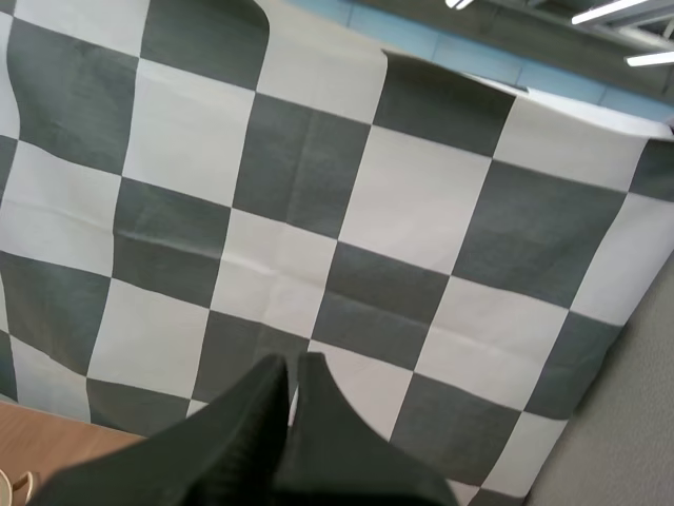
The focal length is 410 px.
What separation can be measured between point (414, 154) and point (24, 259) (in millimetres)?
578

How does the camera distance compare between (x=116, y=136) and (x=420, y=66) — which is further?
(x=116, y=136)

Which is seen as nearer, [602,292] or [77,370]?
[602,292]

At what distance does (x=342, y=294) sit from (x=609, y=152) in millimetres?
373

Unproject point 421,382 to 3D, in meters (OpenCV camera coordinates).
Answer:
(0.119, 0.181, 0.590)

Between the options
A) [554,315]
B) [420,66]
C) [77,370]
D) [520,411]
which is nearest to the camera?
[420,66]

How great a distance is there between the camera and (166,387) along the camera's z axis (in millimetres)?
632

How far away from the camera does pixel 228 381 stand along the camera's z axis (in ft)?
2.066

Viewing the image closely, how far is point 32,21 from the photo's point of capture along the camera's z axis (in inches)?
20.09

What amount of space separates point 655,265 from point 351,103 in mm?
424

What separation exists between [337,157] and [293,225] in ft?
0.358

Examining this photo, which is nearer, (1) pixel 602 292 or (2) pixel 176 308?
(1) pixel 602 292

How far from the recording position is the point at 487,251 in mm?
521

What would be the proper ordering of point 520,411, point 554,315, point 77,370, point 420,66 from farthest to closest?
1. point 77,370
2. point 520,411
3. point 554,315
4. point 420,66

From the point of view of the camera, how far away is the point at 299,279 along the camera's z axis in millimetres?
584

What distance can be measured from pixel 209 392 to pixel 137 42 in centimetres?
50.3

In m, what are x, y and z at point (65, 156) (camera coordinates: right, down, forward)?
(-0.374, -0.138, 0.553)

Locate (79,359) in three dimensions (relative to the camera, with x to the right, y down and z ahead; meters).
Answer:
(-0.399, 0.158, 0.621)

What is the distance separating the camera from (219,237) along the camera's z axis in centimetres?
57.8

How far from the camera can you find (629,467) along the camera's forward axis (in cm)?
48.7

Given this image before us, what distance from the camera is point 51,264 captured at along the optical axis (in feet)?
1.948

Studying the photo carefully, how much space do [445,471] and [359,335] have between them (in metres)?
0.258

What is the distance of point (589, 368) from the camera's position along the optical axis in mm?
541
